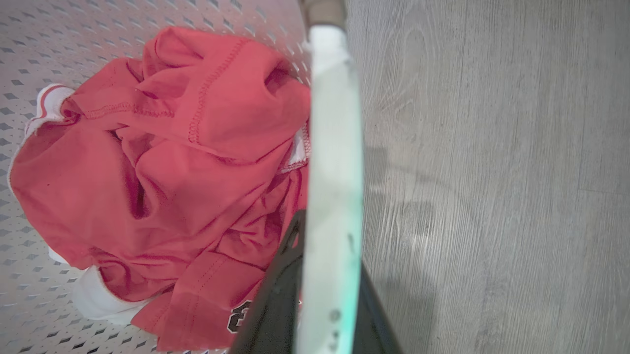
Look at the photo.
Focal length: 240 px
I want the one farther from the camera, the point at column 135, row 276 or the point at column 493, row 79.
the point at column 493, row 79
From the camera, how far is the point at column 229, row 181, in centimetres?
about 13.9 cm
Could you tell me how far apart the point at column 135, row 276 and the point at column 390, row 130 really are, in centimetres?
about 34.1 cm
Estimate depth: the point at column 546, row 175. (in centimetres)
about 33.4 cm
